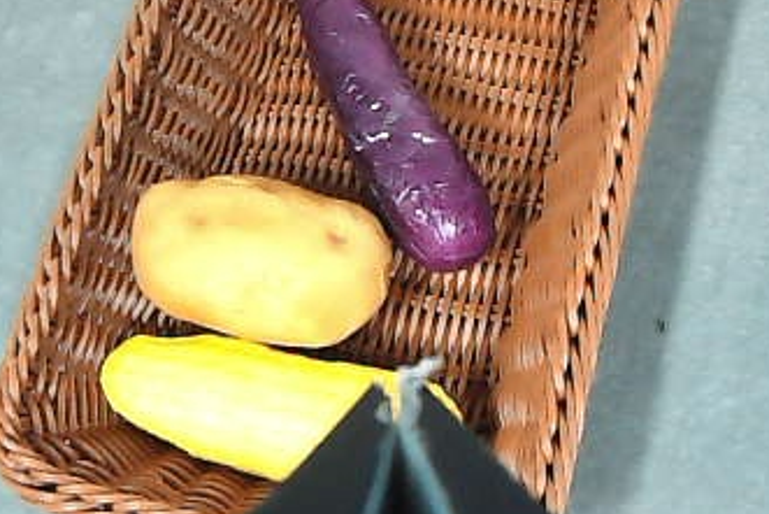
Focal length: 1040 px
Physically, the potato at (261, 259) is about 8.9 cm in length.
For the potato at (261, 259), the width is 5.5 cm.
